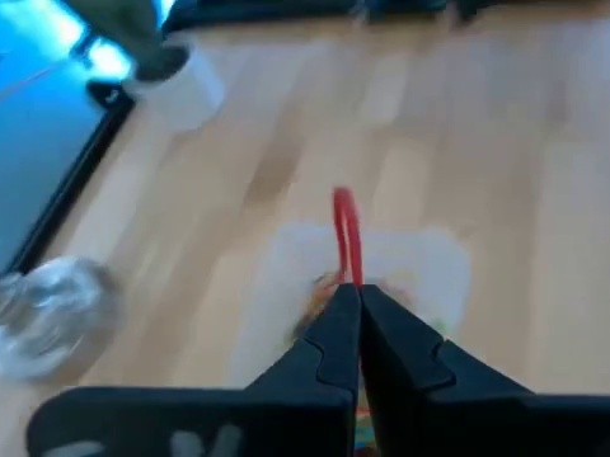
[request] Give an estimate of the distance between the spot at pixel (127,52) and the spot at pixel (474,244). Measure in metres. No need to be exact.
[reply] about 0.42 metres
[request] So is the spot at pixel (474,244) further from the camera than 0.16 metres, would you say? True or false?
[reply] true
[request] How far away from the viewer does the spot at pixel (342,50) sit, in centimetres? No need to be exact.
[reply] about 53 centimetres
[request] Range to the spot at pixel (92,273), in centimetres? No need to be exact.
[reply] about 42 centimetres
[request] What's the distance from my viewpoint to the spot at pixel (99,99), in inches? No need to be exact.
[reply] about 25 inches
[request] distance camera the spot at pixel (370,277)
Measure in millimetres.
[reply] about 362 millimetres
